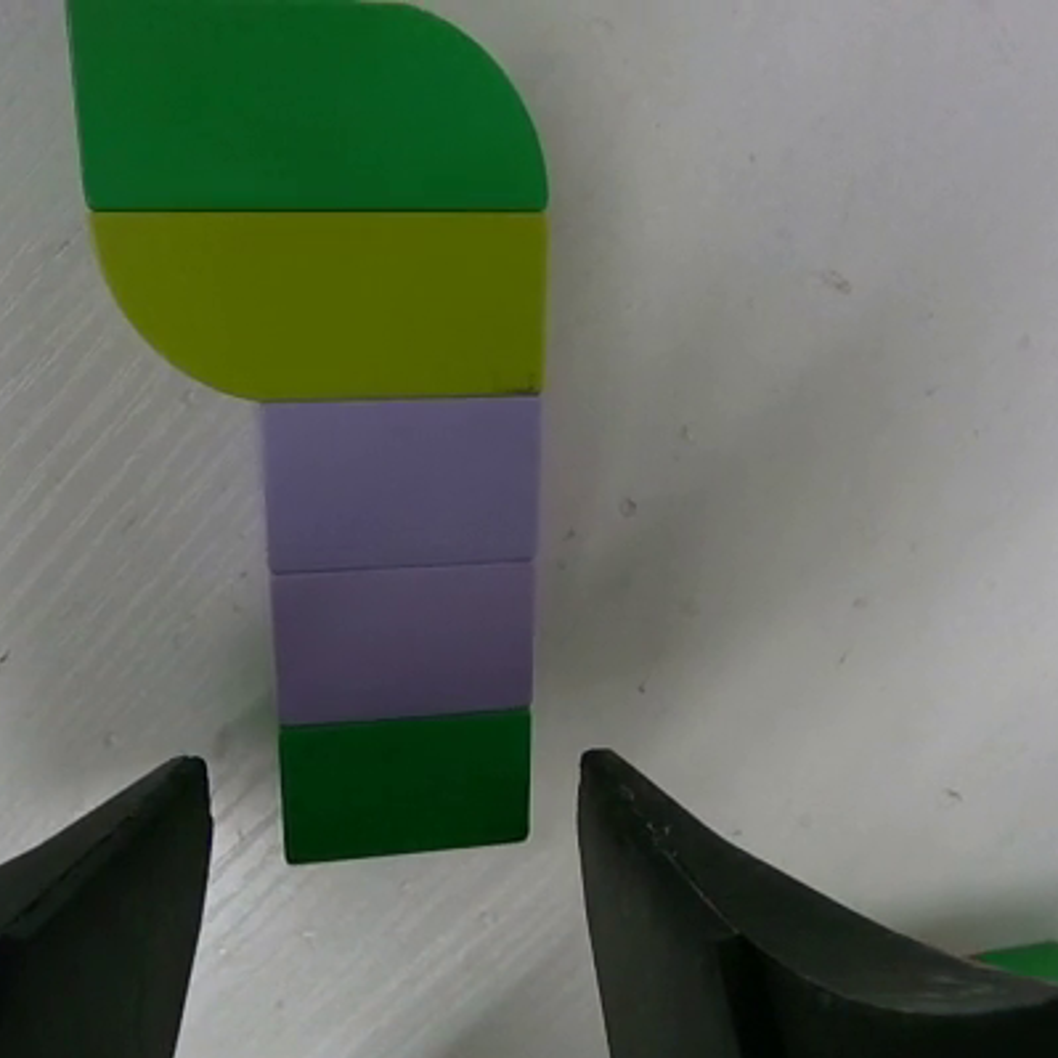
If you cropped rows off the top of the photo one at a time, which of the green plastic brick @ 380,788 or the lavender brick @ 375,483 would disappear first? The lavender brick
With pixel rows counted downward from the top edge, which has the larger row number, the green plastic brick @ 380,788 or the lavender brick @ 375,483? The green plastic brick
